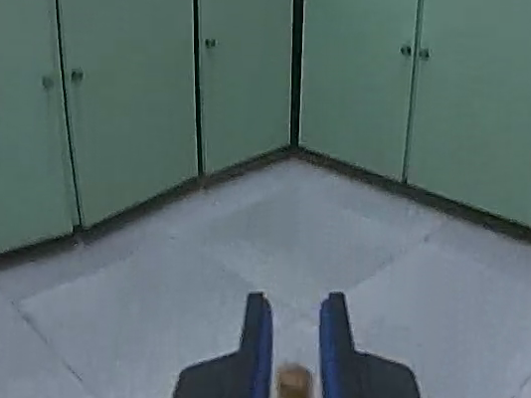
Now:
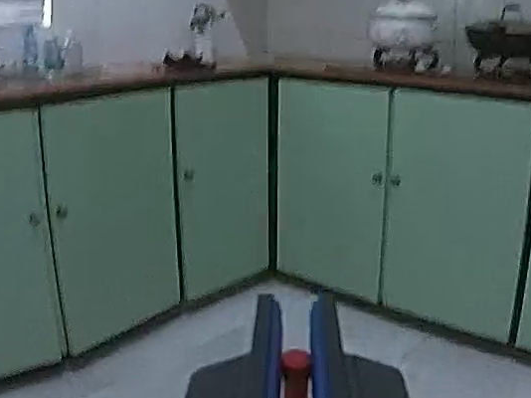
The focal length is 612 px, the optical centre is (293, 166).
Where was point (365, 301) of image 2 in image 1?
[389, 180]
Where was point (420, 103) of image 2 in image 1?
out of view
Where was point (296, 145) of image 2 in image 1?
[322, 17]
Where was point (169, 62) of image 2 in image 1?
out of view
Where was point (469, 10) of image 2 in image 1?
out of view
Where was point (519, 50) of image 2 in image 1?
out of view
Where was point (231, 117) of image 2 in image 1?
out of view
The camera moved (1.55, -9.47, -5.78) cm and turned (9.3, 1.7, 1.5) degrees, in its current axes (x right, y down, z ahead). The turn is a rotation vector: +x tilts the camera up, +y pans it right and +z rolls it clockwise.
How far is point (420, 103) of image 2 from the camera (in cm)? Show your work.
Match in image 1: out of view, so can't triangulate
Depth ≈ 171.8 cm
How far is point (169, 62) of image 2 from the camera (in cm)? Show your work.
Match in image 1: out of view, so can't triangulate
Depth ≈ 195.0 cm
